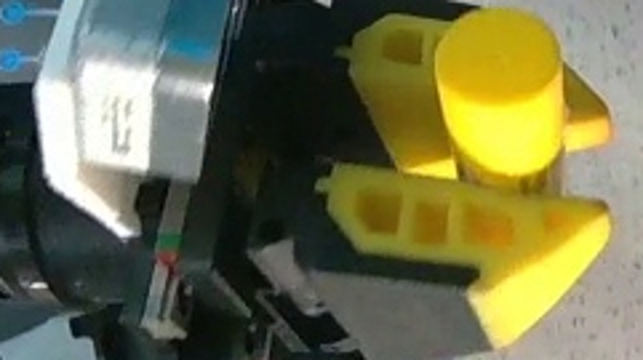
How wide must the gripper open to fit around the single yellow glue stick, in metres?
0.025 meters
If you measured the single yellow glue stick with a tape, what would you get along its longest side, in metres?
0.037 meters
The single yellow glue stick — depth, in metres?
0.203 meters
